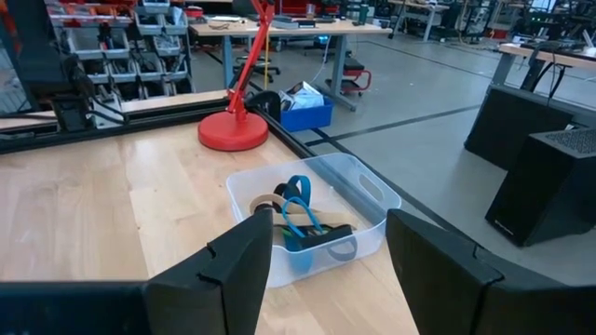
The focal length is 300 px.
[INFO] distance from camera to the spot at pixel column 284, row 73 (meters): 3.60
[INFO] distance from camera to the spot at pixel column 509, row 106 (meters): 2.11
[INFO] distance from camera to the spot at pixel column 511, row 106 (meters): 2.10
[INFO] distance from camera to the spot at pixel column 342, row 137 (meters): 2.48
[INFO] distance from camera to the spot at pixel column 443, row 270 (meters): 0.07
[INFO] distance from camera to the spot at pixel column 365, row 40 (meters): 5.80
